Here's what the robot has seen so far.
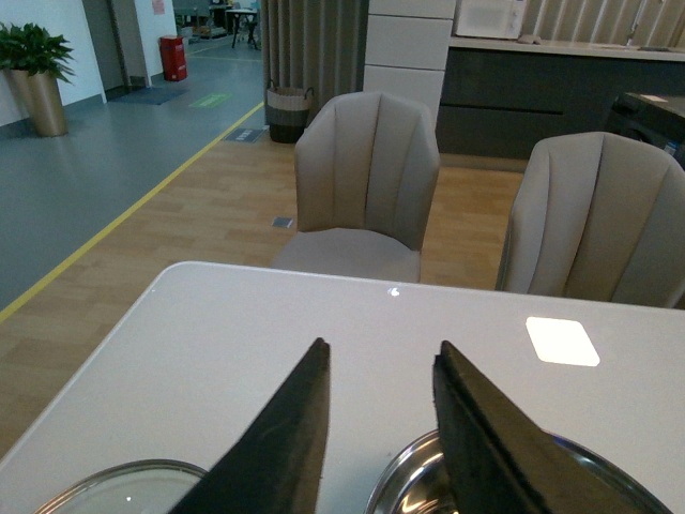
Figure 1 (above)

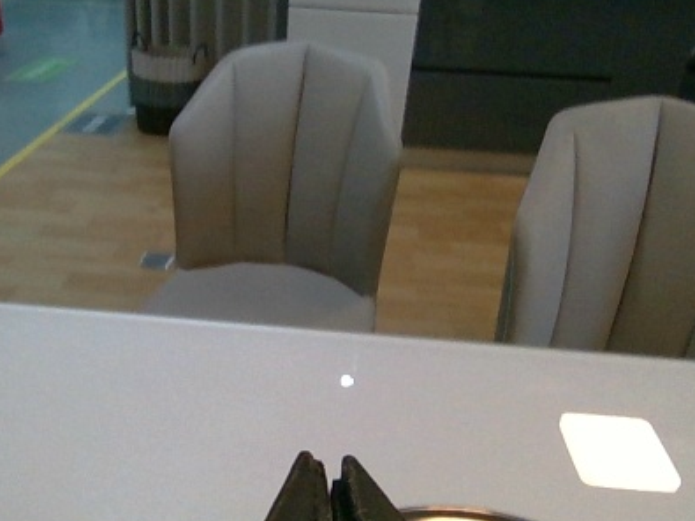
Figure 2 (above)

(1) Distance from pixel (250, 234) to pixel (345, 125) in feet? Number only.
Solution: 1.1
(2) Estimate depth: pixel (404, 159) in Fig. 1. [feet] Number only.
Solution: 4.5
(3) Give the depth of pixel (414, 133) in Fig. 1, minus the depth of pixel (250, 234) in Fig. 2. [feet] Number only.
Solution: -0.8
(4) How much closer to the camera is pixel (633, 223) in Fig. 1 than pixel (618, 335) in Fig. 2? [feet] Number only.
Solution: 0.6
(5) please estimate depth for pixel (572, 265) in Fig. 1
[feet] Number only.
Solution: 3.8
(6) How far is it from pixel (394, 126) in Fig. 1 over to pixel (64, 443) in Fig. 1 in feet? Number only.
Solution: 3.8
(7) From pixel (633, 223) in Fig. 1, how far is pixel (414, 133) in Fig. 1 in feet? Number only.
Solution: 2.1
